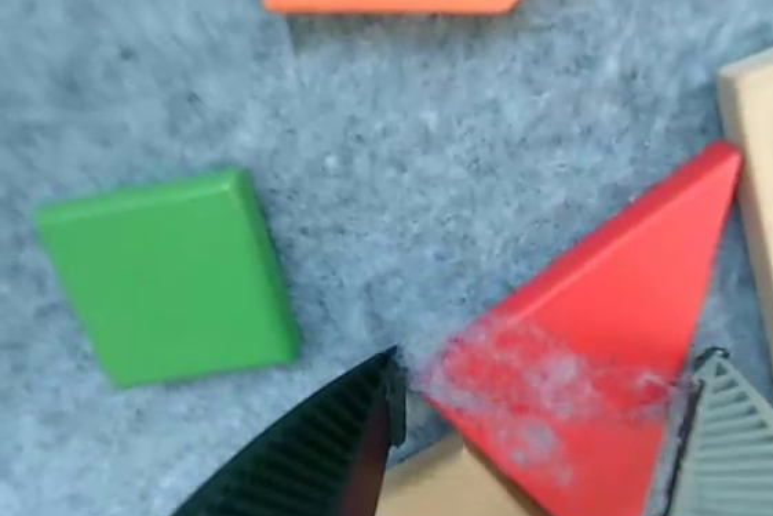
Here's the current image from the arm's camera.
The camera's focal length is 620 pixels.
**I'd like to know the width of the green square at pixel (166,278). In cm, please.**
3.5 centimetres wide.

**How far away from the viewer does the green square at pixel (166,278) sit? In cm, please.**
Close to 10.4 centimetres.

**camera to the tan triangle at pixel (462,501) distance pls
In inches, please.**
Close to 4.9 inches.

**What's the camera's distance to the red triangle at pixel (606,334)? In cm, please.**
The red triangle at pixel (606,334) sits about 10.8 centimetres away.

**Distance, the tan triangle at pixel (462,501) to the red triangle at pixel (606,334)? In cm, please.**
The distance is about 4.6 centimetres.

